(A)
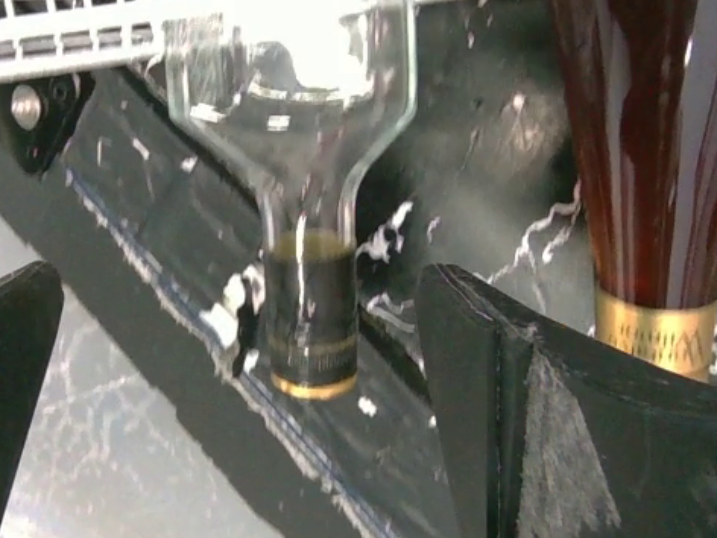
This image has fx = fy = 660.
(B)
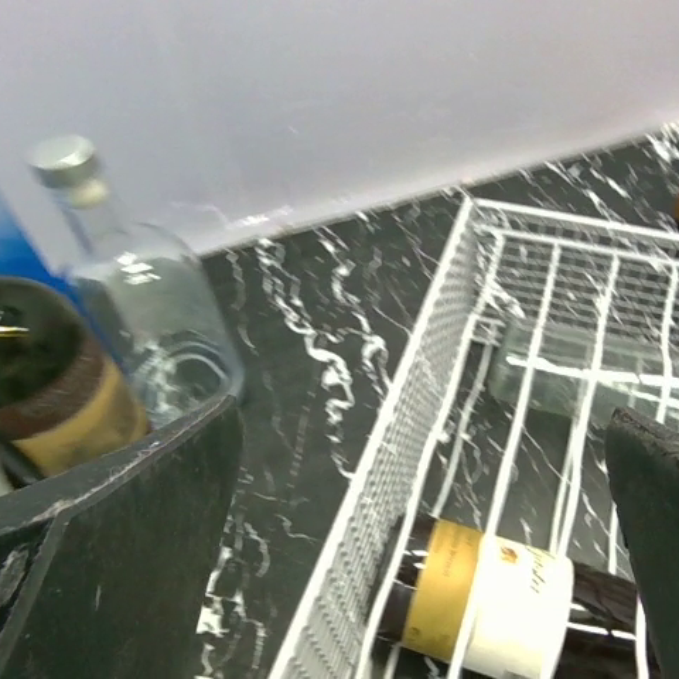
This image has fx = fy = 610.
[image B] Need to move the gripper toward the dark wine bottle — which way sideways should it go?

right

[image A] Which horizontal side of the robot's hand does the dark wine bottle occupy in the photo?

right

